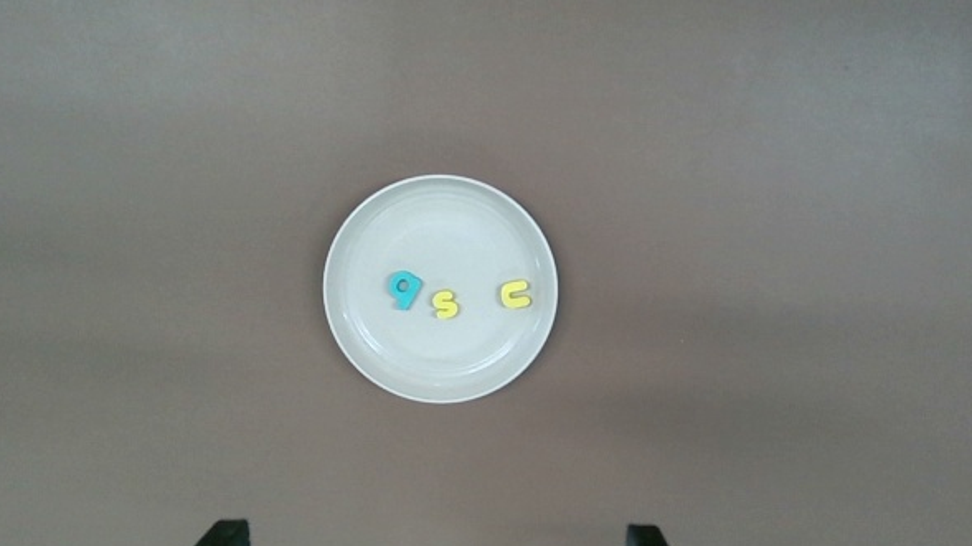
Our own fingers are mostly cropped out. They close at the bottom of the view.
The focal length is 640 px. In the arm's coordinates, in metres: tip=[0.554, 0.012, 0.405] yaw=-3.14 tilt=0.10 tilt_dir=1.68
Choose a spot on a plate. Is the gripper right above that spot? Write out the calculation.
Plate: pixel (439, 269)
Going straight down, the gripper lands at: (463, 274)
Offset right in the picture ≈ -0.020 m
Offset up in the picture ≈ 0.005 m
Picture right, in the arm's axes = (cos(yaw), sin(yaw)) = (cos(-3.14), sin(-3.14)) = (-1.000, -0.002)
Picture up, in the arm's axes = (-sin(yaw), cos(yaw)) = (0.002, -1.000)
Move = offset right × picture right + offset up × picture up = -0.020 × (-1.000, -0.002) + 0.005 × (0.002, -1.000) = (0.020, -0.005) m
Target = tip + move = (0.554, 0.012) + (0.020, -0.005) = (0.574, 0.007) m
Length of the move = √(0.020² + (-0.005)²) = 0.021 m
Lined up (within 0.02 m)? 0.021 ≥ 0.02, so no
